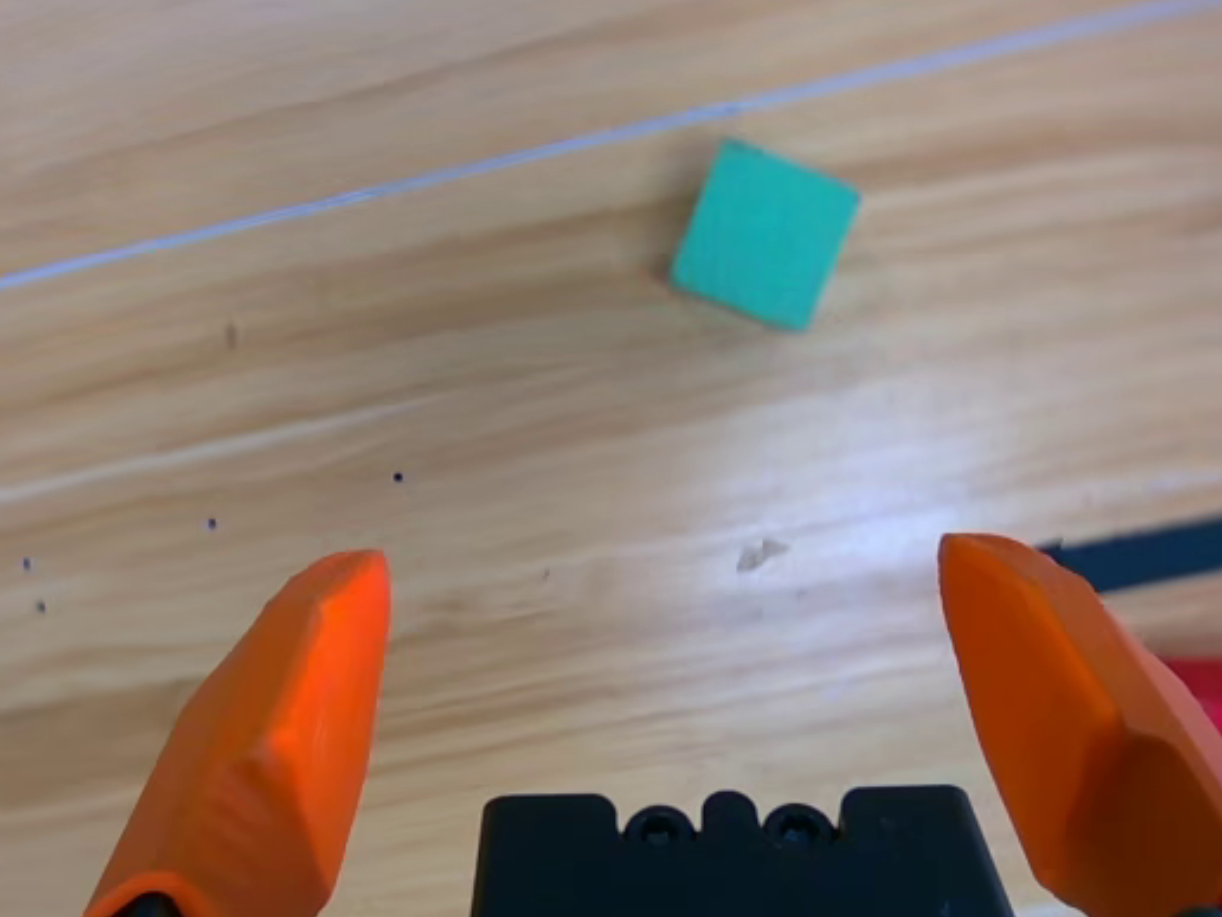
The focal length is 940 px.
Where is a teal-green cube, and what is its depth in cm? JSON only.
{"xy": [761, 247], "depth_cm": 24.9}
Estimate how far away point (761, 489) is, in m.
0.304
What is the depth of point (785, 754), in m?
0.322
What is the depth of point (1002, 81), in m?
0.275
